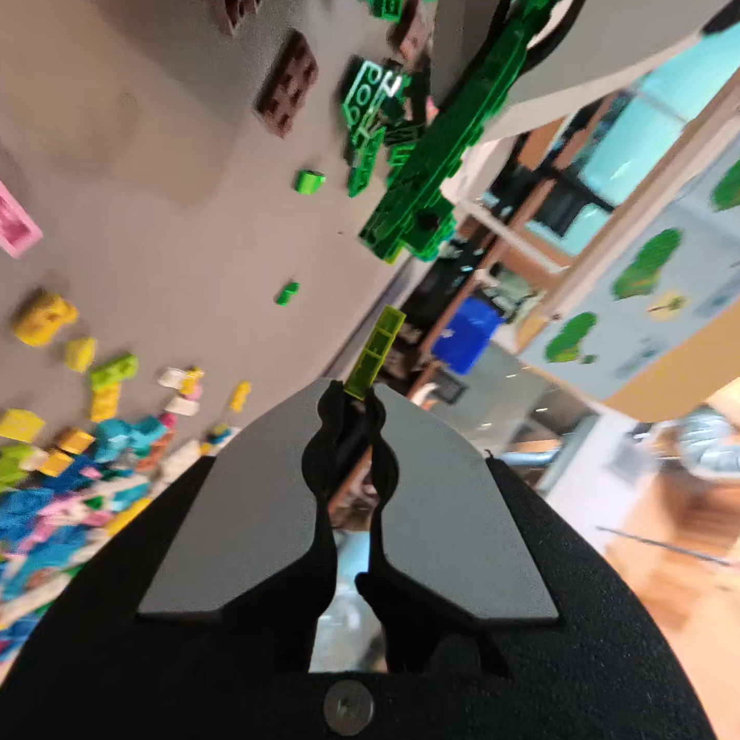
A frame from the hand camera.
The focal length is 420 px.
The point at <186, 107> appears at a camera distance of 115 millimeters.
Between the point at <460, 349> and the point at <169, 91>, the one that lies farther from the camera is the point at <460, 349>.
From the camera's viewpoint, the closer of the point at <68, 165> and the point at <627, 148> is the point at <68, 165>.
Of the point at <166, 294> and the point at <585, 107>, the shallower in depth is the point at <166, 294>.
